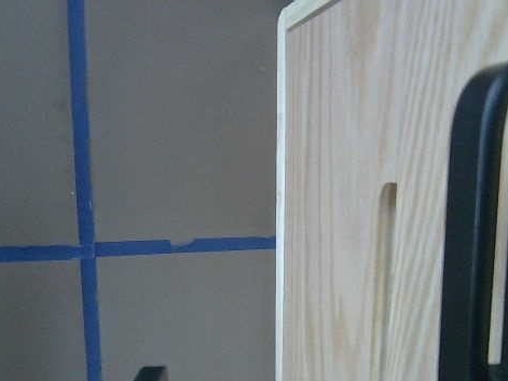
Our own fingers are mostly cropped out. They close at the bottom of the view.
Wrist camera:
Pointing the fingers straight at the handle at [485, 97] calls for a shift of 40 millimeters to the right and 84 millimeters up.
